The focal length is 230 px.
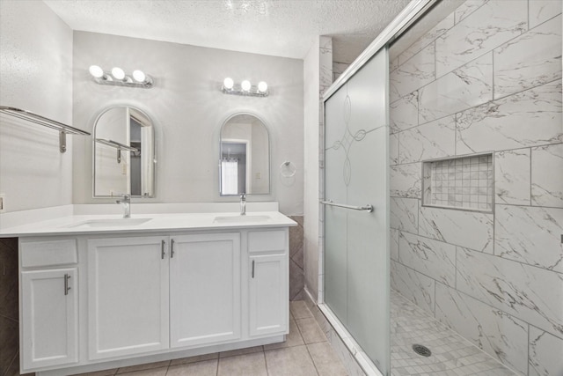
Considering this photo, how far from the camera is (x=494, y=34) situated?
4.72ft

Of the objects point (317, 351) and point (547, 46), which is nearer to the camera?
point (547, 46)

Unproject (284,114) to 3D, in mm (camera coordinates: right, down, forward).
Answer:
(30, -710, 2238)

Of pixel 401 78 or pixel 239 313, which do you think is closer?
pixel 239 313

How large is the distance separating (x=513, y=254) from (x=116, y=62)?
3129 mm

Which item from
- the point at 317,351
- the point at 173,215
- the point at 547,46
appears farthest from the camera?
the point at 173,215

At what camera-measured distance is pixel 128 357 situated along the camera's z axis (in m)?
1.39

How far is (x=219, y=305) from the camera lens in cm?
150

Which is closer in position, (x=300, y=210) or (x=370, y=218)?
(x=370, y=218)

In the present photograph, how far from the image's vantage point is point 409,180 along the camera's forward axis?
213 cm

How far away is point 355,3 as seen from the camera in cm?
160

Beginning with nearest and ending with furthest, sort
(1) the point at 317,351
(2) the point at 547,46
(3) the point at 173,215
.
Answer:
1. (2) the point at 547,46
2. (1) the point at 317,351
3. (3) the point at 173,215

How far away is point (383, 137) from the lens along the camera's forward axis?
1196 millimetres

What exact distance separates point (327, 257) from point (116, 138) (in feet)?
6.66

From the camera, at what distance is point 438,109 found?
1.83 meters

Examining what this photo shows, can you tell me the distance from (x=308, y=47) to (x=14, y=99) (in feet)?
6.94

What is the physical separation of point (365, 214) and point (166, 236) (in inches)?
48.4

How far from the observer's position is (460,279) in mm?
1651

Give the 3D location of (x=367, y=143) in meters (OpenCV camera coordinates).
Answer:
(0.50, -0.26, 1.35)

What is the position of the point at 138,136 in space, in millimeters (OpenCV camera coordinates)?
(-1216, -441, 1958)

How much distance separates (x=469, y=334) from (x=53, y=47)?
11.7 ft

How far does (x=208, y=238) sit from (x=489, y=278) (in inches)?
71.3

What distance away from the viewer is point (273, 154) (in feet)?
7.27
